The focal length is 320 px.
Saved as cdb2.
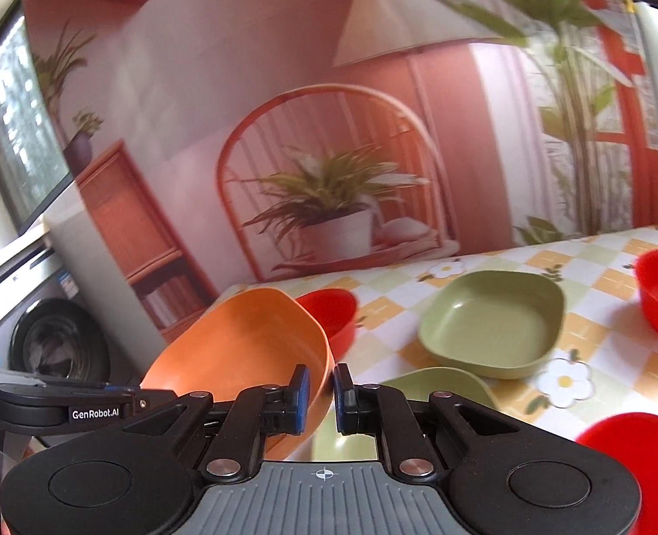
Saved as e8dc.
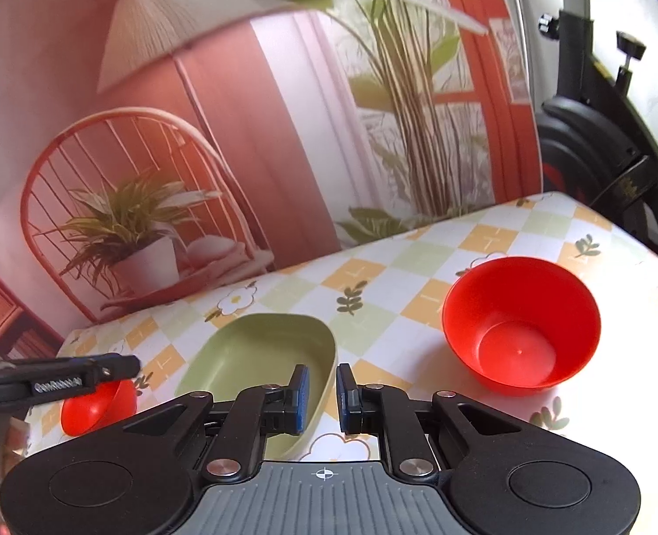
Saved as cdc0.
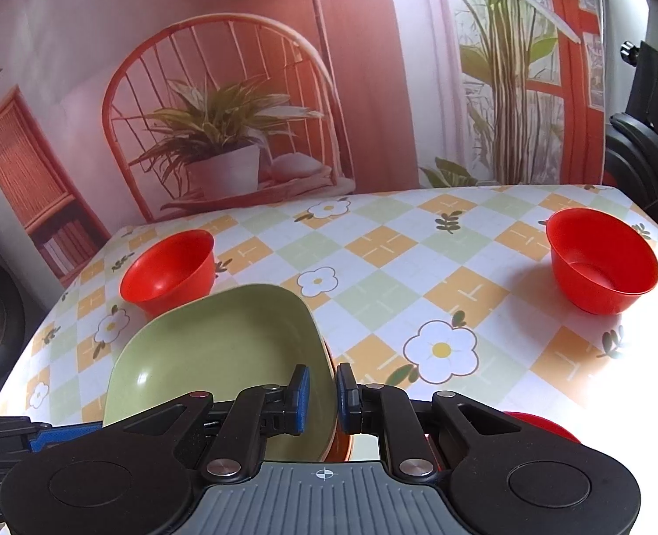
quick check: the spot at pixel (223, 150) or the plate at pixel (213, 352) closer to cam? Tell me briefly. Should be the plate at pixel (213, 352).
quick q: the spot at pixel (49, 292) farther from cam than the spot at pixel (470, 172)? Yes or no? Yes
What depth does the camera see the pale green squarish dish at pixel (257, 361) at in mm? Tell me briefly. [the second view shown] 298 mm.
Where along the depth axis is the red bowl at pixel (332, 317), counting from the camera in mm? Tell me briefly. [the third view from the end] Somewhere near 409 mm.
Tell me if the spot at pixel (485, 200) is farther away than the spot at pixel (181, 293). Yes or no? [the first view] No
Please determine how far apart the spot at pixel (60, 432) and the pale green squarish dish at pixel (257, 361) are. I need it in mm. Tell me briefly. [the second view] Just about 341 mm.
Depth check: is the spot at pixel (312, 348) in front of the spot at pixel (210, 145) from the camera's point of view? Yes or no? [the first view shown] Yes
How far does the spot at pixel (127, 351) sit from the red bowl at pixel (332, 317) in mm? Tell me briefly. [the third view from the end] 1356 mm
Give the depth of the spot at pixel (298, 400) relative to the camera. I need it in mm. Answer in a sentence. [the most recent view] I'd estimate 96 mm.
